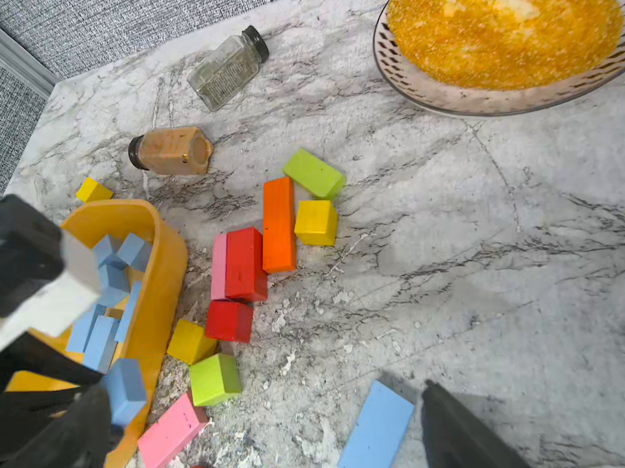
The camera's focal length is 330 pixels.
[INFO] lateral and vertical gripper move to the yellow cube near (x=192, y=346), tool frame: 6.8 cm to the left / 13.5 cm down
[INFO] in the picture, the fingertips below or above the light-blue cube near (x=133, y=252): below
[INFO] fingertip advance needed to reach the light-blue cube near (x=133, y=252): 25.0 cm
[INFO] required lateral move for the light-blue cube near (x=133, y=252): left
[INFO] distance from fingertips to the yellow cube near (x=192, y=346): 21.4 cm
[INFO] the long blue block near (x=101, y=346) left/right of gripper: left
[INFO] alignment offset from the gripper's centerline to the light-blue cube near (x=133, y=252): 15.1 cm to the left / 10.6 cm down
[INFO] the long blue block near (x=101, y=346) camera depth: 34.7 cm
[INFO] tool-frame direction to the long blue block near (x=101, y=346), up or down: down
